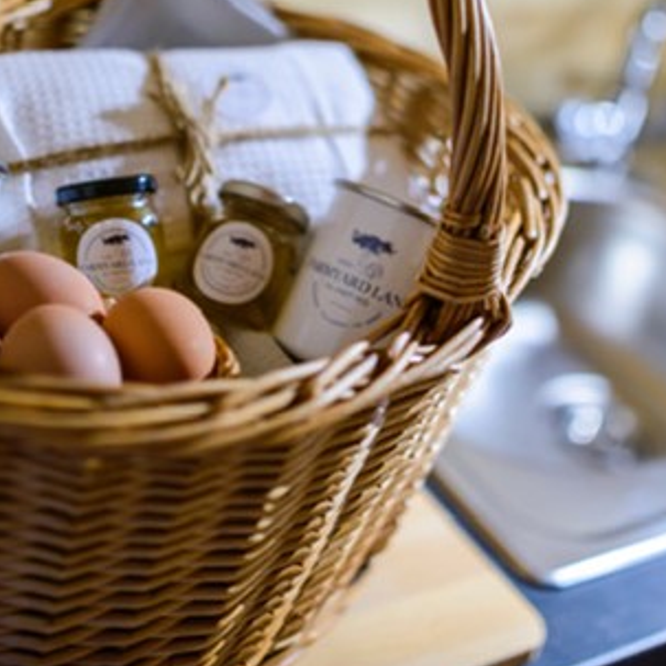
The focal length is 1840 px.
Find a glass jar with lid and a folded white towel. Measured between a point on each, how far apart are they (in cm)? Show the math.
Glass jar with lid: at (247, 253), depth ≈ 88.5 cm
Folded white towel: at (137, 132), depth ≈ 91.8 cm
Gap in the image plane ≈ 8.2 cm
Depth gap = 91.8 - 88.5 = 3.3 cm
Straight-line distance = √(gap in the image plane² + depth gap²) = √(8.2² + 3.3²) = 8.8 cm
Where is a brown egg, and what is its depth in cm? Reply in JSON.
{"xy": [29, 286], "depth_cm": 77.3}
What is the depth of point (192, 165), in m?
0.916
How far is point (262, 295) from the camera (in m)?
0.895
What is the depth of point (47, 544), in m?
0.712
